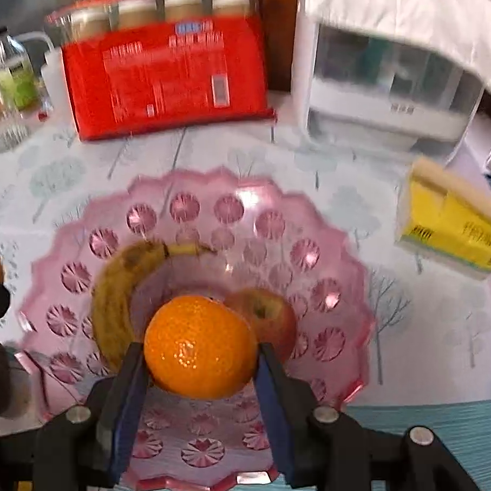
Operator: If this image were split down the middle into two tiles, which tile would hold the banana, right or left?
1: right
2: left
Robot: 2
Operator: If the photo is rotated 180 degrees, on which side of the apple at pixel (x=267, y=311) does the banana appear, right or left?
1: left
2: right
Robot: 2
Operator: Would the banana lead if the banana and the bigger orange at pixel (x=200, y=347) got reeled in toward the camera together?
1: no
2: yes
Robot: 1
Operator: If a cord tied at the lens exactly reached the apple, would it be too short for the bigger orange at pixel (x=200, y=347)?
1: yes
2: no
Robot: 2
